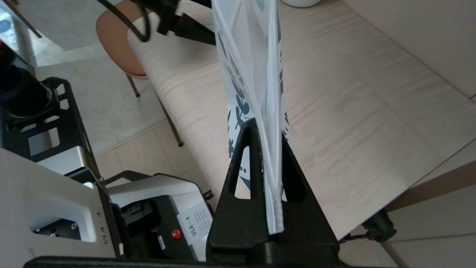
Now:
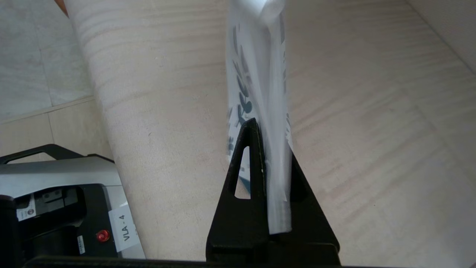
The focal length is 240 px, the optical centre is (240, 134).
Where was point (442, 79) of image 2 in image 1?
[396, 69]
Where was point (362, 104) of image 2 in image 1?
[336, 98]
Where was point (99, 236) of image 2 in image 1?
[173, 234]
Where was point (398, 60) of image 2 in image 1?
[362, 62]
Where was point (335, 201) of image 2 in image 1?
[321, 158]
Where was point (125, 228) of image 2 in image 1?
[191, 226]
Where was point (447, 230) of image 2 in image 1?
[396, 165]
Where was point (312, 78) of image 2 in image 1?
[301, 88]
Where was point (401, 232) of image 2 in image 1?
[364, 169]
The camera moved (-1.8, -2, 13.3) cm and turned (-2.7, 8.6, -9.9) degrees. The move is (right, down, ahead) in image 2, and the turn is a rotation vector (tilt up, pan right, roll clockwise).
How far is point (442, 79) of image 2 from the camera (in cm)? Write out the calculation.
Same point in image 1: (396, 69)
Lens distortion: small
With the camera's turn undone = (396, 69) rotated by (2.7, -8.6, 9.9) degrees = (359, 86)
Parallax in x = 359 - 442 = -83 px
Pixels from centre = 359 - 240 = 119 px
Depth = (focal length * move right - pixels from centre * move ahead) / parallax = (240 * (-1.8) - 119 * 13.3) / (-83) = (-432 - 1582.7) / (-83) = -2014.7 / (-83) = 24.3 cm
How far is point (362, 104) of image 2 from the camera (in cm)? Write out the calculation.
Same point in image 1: (336, 98)
Lens distortion: small
With the camera's turn undone = (336, 98) rotated by (2.7, -8.6, 9.9) degrees = (302, 102)
Parallax in x = 302 - 362 = -60 px
Pixels from centre = 302 - 240 = 62 px
Depth = (focal length * move right - pixels from centre * move ahead) / parallax = (240 * (-1.8) - 62 * 13.3) / (-60) = (-432 - 824.6) / (-60) = -1256.6 / (-60) = 20.9 cm
